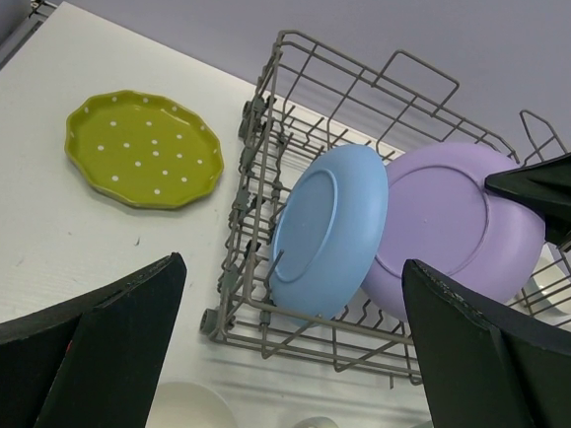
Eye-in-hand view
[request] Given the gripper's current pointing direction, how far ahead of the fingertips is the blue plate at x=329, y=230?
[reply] roughly 13.1 cm
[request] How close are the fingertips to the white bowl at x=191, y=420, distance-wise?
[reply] roughly 27.9 cm
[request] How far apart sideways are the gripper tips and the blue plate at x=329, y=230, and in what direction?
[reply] 2.4 cm to the right
